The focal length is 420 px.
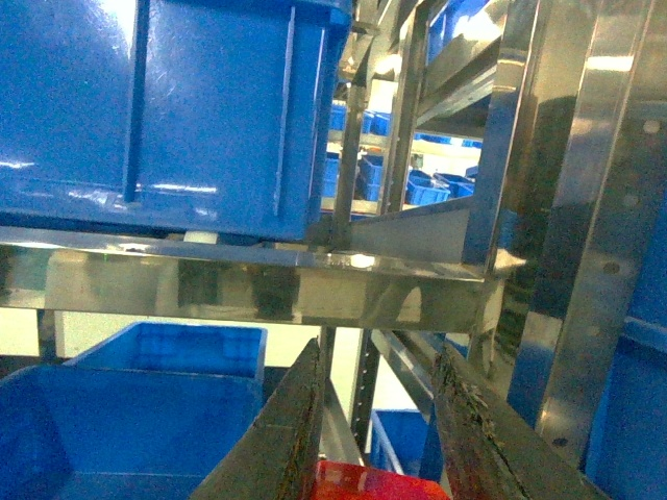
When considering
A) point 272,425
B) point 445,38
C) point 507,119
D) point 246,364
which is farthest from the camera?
point 246,364

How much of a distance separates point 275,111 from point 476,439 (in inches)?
10.51

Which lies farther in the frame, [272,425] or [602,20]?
[602,20]

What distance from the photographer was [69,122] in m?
0.27

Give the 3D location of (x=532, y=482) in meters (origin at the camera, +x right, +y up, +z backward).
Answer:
(0.028, -0.033, -0.061)

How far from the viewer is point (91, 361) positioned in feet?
2.51

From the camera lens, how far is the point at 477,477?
0.239 feet

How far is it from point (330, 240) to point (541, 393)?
730mm

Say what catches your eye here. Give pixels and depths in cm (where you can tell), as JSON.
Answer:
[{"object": "shelf", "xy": [251, 282]}, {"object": "crate", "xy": [168, 104], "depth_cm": 28.1}, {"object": "red block", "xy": [370, 482]}]

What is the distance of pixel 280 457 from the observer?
65 mm

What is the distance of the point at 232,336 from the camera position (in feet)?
3.47

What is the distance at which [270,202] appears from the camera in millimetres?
299

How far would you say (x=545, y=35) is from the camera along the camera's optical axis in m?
0.24

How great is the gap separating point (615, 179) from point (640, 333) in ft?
0.42

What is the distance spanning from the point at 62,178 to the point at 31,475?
548 millimetres

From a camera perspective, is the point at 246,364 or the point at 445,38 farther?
the point at 246,364

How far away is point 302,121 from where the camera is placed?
11.65 inches

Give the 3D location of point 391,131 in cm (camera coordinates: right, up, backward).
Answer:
(10.9, 27.0, -86.9)
